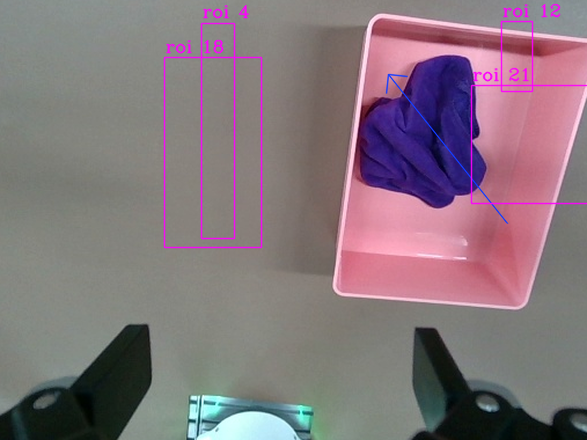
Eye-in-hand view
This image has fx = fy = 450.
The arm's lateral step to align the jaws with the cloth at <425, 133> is 14.7 cm to the right.
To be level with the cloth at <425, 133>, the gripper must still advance 39.0 cm.
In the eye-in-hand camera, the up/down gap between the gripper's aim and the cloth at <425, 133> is 6.4 cm up.
